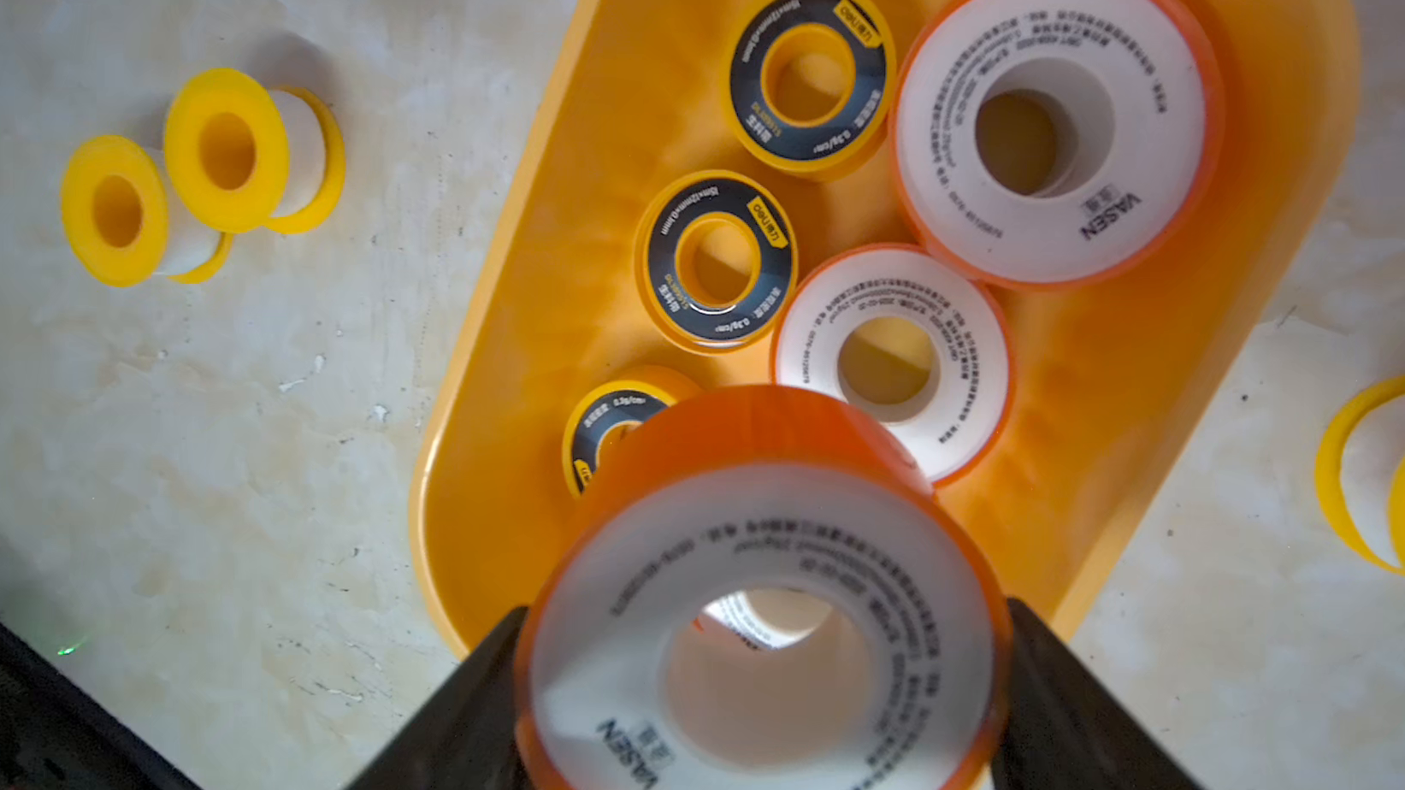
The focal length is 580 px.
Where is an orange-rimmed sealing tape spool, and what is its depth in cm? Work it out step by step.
Pixel: (681, 734)
Edge pixels: (530, 612), (1006, 612)
Apparent size = 1006 - 530 = 476 px
Real size ≈ 7.4 cm
Distance = focal length * real size / apparent size = 580 * 7.4 / 476 = 9.0 cm
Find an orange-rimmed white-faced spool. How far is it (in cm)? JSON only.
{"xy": [1074, 36], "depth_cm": 13.7}
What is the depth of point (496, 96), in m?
0.222
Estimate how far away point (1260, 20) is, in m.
0.121
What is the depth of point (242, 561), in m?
0.267
